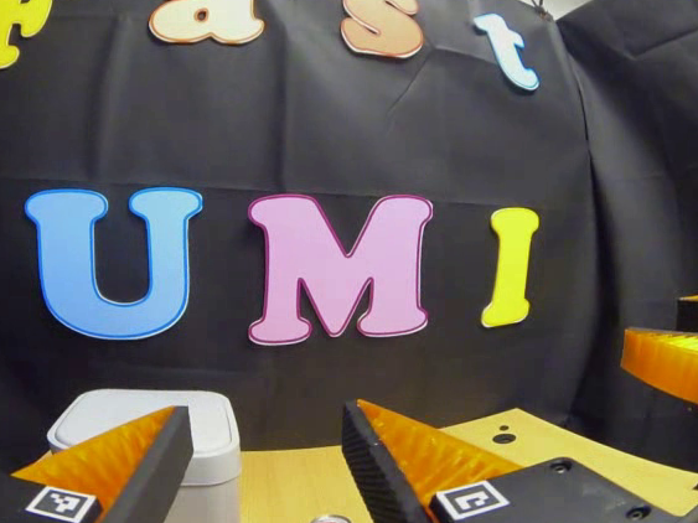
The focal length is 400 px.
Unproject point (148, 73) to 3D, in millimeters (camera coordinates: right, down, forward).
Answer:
(-370, -407, 603)

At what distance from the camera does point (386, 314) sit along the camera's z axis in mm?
788

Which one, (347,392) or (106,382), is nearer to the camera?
(106,382)

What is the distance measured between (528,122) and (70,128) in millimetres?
1022

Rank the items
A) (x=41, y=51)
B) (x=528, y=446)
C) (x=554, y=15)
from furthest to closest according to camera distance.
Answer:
(x=554, y=15) > (x=528, y=446) > (x=41, y=51)

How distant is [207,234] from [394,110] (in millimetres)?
474

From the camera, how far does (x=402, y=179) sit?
2.553 feet

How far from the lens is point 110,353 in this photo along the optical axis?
2.104 ft

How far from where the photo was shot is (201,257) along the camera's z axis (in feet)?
2.233

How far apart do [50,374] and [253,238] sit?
0.528 metres

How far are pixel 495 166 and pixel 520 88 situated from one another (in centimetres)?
26.6

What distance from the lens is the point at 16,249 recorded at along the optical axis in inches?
21.50

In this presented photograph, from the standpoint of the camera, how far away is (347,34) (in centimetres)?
72.7

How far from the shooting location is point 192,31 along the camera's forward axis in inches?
24.55

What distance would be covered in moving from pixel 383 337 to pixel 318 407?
0.704 feet

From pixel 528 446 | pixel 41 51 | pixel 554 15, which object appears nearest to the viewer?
pixel 41 51

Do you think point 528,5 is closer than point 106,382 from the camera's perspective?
No

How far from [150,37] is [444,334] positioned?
3.065ft

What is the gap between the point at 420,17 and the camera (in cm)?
77.4

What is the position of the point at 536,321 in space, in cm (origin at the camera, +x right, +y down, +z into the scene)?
(47.7, 17.8, 91.4)

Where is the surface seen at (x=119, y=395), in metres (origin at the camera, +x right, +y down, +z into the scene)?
(-0.298, 0.220, 0.447)

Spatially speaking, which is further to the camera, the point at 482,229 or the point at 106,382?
the point at 482,229

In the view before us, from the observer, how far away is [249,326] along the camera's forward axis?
0.718 meters
